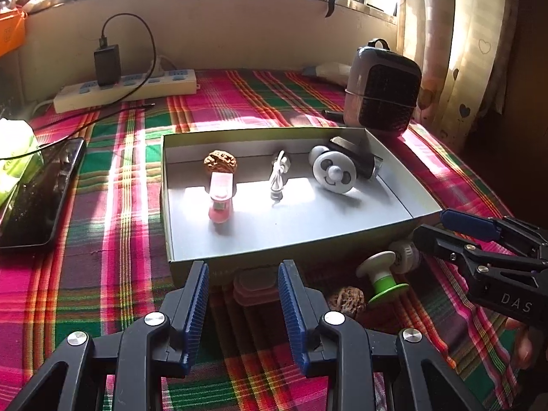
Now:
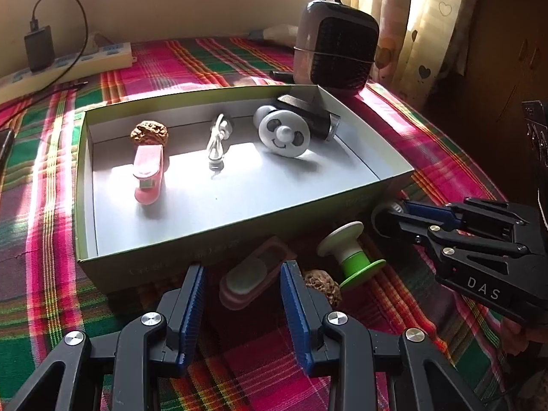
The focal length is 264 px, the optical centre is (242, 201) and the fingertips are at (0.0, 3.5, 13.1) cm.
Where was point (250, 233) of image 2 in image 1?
[303, 254]
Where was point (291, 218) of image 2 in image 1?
[337, 245]
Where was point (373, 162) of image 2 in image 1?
[408, 202]
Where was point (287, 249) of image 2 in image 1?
[332, 270]
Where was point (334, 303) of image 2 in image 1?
[354, 312]
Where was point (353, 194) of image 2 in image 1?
[389, 228]
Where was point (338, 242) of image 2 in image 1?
[372, 266]
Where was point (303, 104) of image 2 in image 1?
[352, 146]
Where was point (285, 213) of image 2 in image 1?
[333, 240]
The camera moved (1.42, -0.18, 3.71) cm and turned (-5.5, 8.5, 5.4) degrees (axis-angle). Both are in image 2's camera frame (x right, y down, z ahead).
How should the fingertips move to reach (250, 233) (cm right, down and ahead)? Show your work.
Match in image 1: (303, 254)
Lens distortion: too large to triangulate
Depth by eye ~ 13.7 cm
Right of the camera = (x - centre x) * depth / focal length = (250 - 242) * 13.7 / 264 = 0.4 cm
Down from the camera = (y - centre y) * depth / focal length = (233 - 201) * 13.7 / 264 = 1.7 cm
From the fingertips = (right, down, depth) - fingertips = (0.4, 1.7, 13.7) - (0.0, 3.5, 13.1) = (0.4, -1.8, 0.6) cm
Between the fingers? maybe
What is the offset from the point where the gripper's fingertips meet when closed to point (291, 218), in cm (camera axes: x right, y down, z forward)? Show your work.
Match in image 1: (337, 245)
Lens distortion: small
Corrected for the turn = (337, 245) rotated by (5.5, -8.5, -5.4) degrees = (296, 211)
Shift in y = 211 - 218 = -7 px, too small to triangulate
Depth by eye ~ 14.5 cm
Right of the camera = (x - centre x) * depth / focal length = (291 - 242) * 14.5 / 264 = 2.7 cm
Down from the camera = (y - centre y) * depth / focal length = (218 - 201) * 14.5 / 264 = 0.9 cm
From the fingertips = (right, down, depth) - fingertips = (2.7, 0.9, 14.5) - (0.0, 3.5, 13.1) = (2.7, -2.6, 1.4) cm
Between the fingers? no
